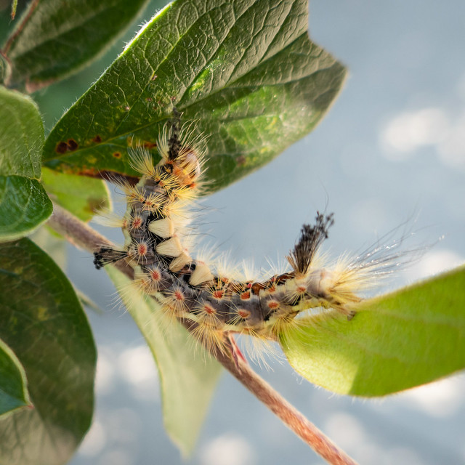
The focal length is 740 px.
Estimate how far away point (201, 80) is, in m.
0.056
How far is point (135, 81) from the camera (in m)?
0.054
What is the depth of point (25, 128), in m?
0.049
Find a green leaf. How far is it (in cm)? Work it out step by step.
Location: (174, 367)
Edge pixels: (110, 267), (194, 445)
Apparent span = sqrt((194 - 110)^2 + (445 - 267)^2) = 197 px
Real span: about 1.9 cm
Depth = focal length * real span / apparent span = 740 * 1.9 / 197 = 7.1 cm
